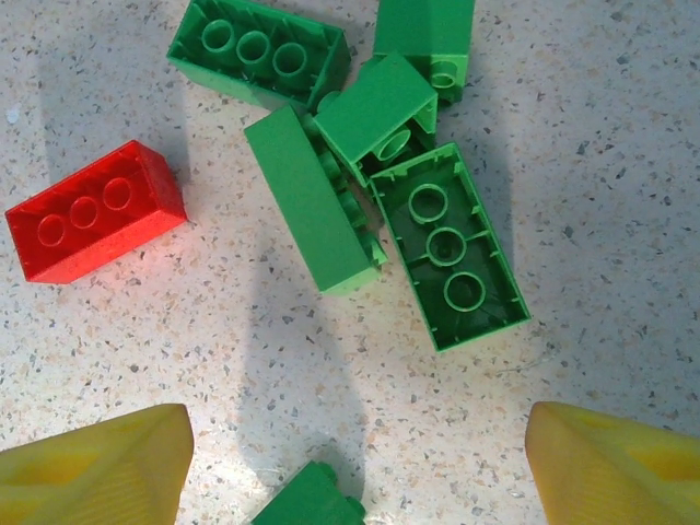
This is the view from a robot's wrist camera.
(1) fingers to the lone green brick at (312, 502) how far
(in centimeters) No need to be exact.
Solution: From the fingertips, the distance to the lone green brick at (312, 502) comes to 7 centimeters.
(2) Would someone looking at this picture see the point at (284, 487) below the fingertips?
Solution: Yes.
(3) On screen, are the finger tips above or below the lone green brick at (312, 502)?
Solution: In the photo, the finger tips are above the lone green brick at (312, 502).
